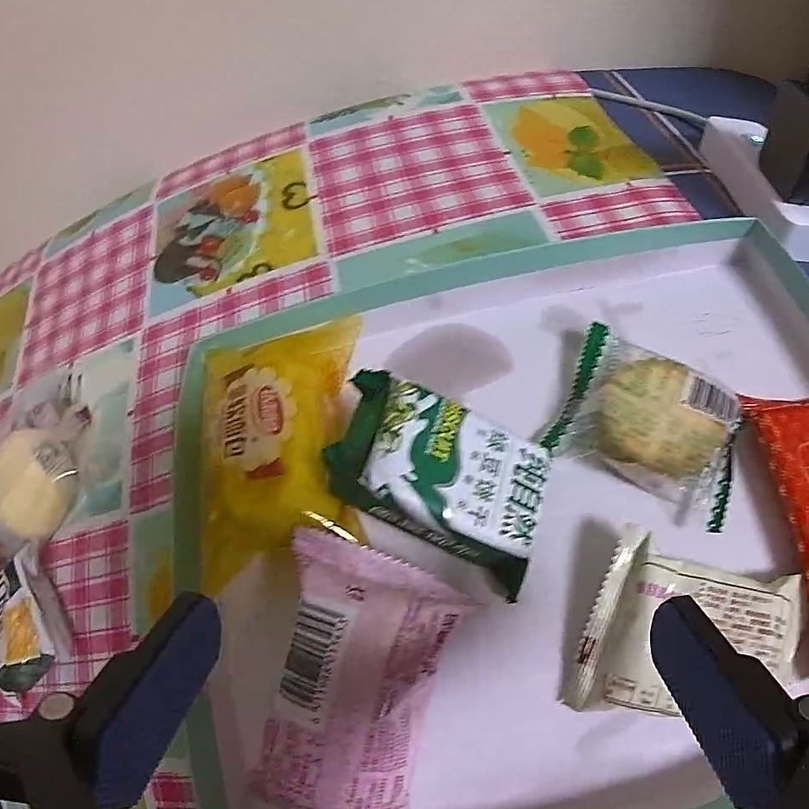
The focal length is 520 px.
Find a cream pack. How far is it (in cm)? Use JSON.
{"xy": [717, 598], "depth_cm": 14.9}
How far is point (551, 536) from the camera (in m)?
0.19
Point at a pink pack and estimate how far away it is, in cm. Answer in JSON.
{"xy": [359, 703], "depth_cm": 13.5}
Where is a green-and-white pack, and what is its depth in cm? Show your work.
Location: (456, 475)
Edges: (347, 429), (535, 528)
Size in pixels = √((535 − 347)² + (528 − 429)²) = 212 px
Physical size ≈ 7.0 cm
Distance = focal length × physical size ÷ size in pixels = 520 × 7.0 ÷ 212 = 17.2 cm
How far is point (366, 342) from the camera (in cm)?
24.2
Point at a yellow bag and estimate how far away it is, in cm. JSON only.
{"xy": [262, 433], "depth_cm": 17.5}
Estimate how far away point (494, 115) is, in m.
0.32
